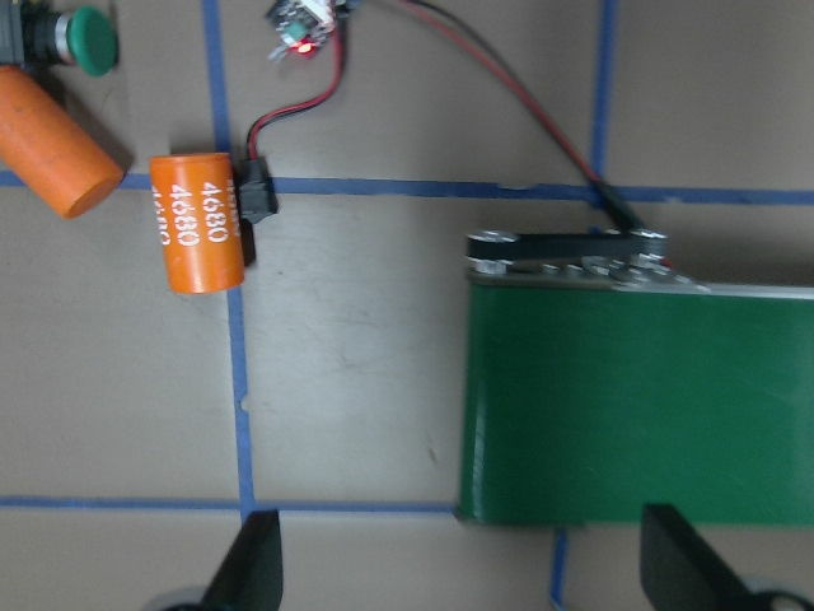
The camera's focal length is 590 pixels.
The left/right gap between the gripper fingers and the orange cylinder seen at (x=55, y=158) measures 21.7 cm to the left.
Only counting the approach direction, the orange cylinder seen at (x=55, y=158) is forward of the fingertip plane by 19.0 cm.
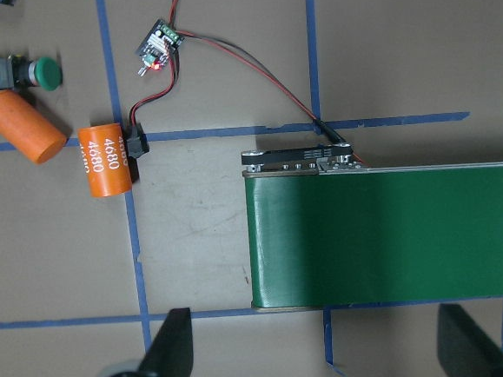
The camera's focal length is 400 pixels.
The left/right gap between the gripper fingers and the orange cylinder seen at (x=102, y=146) measures 21.2 cm to the left.
Only counting the approach direction, the orange cylinder seen at (x=102, y=146) is forward of the fingertip plane by 29.4 cm.
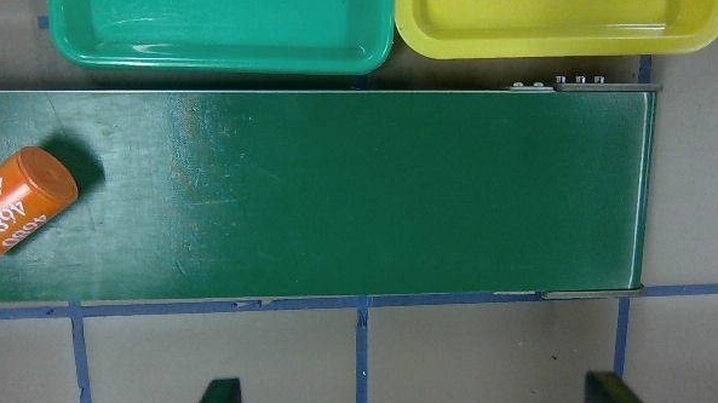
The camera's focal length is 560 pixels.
The left/right gap between the gripper fingers and the orange cylinder measures 22.9 cm to the left.
Only counting the approach direction, the orange cylinder is forward of the fingertip plane by 20.4 cm.
